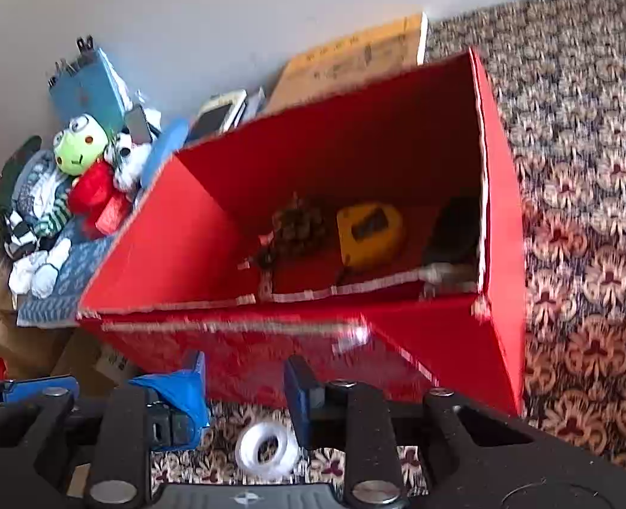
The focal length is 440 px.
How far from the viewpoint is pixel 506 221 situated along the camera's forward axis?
0.710ft

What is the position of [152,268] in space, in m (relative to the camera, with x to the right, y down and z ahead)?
(-0.137, 0.012, 0.369)

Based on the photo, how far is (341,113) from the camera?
0.323 meters

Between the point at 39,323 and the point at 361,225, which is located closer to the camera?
the point at 361,225

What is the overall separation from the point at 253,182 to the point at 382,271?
147 mm

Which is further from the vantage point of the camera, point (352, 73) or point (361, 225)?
point (352, 73)

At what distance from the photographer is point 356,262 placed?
1.143ft

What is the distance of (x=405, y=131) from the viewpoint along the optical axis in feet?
1.048

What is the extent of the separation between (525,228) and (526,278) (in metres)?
0.044

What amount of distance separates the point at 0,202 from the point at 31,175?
0.095 meters

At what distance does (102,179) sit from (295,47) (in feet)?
1.355

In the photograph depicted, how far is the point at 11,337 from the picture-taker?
1.008 m

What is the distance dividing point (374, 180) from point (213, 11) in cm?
51.8

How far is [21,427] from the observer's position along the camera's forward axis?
0.221 ft

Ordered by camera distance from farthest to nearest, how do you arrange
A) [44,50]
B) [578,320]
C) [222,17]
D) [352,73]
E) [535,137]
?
[44,50]
[222,17]
[352,73]
[535,137]
[578,320]

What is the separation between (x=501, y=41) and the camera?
46.6cm

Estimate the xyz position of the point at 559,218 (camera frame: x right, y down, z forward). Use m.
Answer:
(0.180, -0.025, 0.289)

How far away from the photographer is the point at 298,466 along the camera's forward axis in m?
0.280

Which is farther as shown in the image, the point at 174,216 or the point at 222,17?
the point at 222,17

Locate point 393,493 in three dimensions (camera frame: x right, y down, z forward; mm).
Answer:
(13, 34, 57)

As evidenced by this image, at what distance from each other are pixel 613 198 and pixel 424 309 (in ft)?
0.742

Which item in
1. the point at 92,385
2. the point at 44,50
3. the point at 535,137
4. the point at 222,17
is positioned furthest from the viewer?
the point at 92,385

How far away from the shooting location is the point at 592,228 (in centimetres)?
26.8
